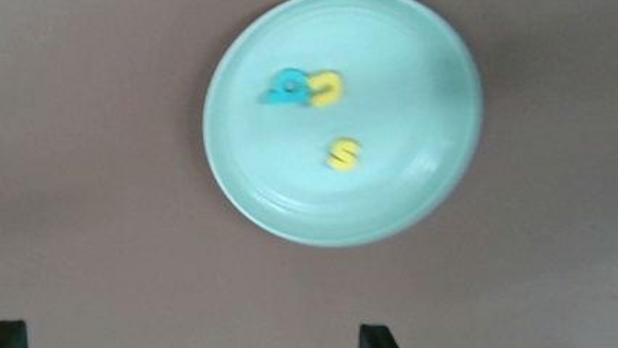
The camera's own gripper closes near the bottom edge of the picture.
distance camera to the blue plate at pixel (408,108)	0.422 meters.
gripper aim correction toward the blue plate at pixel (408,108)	Right 0.143 meters, up 0.048 meters.
